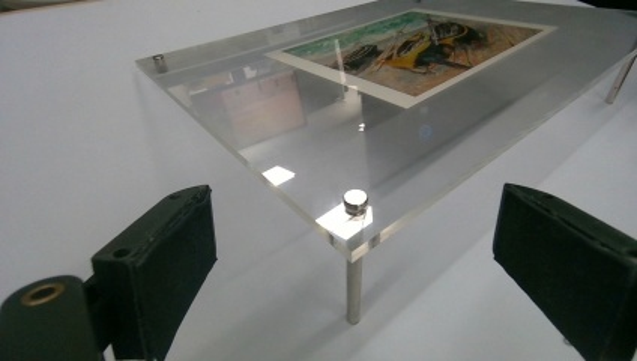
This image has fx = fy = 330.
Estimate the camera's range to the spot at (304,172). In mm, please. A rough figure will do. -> 122
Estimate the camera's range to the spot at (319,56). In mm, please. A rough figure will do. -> 228
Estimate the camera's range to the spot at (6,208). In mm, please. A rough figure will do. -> 167
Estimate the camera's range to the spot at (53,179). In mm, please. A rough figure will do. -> 181
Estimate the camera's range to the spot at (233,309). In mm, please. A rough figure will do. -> 144
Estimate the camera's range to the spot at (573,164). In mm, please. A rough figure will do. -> 223
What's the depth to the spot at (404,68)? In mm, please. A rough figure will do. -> 198
